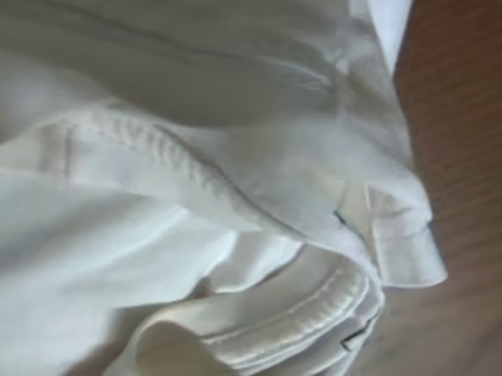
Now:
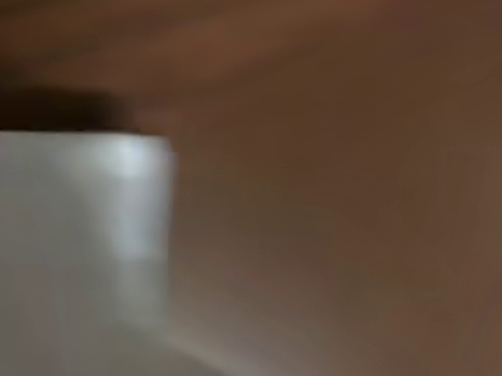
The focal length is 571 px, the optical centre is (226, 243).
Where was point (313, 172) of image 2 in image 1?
out of view
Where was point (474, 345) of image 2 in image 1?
out of view
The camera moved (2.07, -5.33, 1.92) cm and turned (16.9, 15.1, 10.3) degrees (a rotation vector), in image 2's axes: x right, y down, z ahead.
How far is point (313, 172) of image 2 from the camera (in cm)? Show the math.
In image 1: out of view, so can't triangulate
Depth by eye ~ 18.5 cm
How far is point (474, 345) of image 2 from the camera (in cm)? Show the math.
In image 1: out of view, so can't triangulate
Depth by eye ~ 22.9 cm
